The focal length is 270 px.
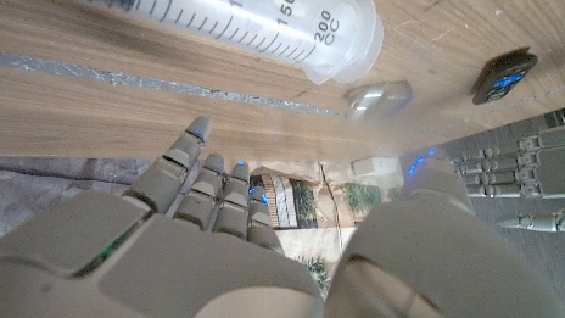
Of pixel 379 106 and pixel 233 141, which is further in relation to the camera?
pixel 233 141

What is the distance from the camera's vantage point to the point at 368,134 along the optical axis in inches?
24.20

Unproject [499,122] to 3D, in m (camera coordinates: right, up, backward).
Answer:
(0.528, 0.081, -0.738)

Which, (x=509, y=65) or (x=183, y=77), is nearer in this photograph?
(x=183, y=77)

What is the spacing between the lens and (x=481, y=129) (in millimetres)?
788

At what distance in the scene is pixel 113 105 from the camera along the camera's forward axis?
0.282m

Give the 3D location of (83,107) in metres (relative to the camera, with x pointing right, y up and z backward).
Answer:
(-0.216, 0.051, -0.274)

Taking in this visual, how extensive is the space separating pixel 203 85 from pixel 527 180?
0.468 metres

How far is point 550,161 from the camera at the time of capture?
416 millimetres

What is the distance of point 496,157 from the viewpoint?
0.455 meters

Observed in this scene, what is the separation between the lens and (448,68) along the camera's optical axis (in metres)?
0.370

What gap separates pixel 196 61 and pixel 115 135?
7.84 inches

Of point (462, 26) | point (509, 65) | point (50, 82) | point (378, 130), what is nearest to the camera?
point (50, 82)

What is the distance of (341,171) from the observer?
874mm

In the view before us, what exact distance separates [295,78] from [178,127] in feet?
0.583

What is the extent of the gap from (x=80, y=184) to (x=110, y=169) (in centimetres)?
4.9

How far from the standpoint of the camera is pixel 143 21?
0.613 feet

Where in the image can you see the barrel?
[230, 6]
